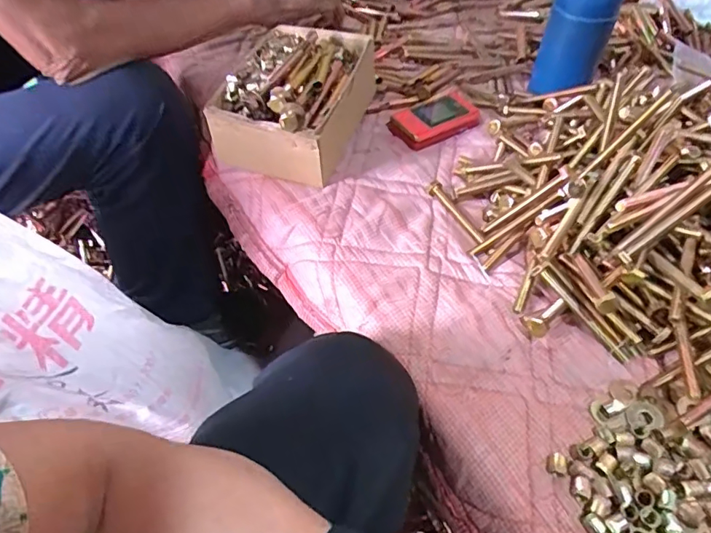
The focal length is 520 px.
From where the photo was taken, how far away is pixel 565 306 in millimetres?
448

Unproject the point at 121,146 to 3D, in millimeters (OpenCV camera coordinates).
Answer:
(-277, -142, 610)

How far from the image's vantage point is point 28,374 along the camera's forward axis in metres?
0.498

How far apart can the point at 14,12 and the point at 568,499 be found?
635 millimetres

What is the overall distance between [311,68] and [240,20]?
16.9cm

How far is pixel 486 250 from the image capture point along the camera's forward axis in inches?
19.43

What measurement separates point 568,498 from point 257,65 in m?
0.506

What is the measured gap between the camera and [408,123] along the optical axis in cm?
59.3

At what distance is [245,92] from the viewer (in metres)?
0.542

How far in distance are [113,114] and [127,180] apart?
0.307 feet

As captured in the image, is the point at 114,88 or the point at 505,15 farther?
the point at 505,15

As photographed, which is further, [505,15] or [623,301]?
[505,15]

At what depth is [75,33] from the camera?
0.552m

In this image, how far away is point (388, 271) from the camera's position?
0.476 metres

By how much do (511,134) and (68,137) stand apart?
52.3cm

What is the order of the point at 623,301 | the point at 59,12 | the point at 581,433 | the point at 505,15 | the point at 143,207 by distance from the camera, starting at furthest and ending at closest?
the point at 505,15
the point at 143,207
the point at 59,12
the point at 623,301
the point at 581,433

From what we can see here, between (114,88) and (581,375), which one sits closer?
(581,375)

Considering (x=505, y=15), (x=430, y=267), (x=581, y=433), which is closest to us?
(x=581, y=433)

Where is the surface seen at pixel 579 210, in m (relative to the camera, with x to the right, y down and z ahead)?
(0.198, -0.050, 0.455)

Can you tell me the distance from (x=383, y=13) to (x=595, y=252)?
1.802 ft

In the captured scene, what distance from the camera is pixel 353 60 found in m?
0.598

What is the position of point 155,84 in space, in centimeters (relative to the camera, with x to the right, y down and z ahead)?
(-22.3, -20.3, 57.6)

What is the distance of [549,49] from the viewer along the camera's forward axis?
2.122ft
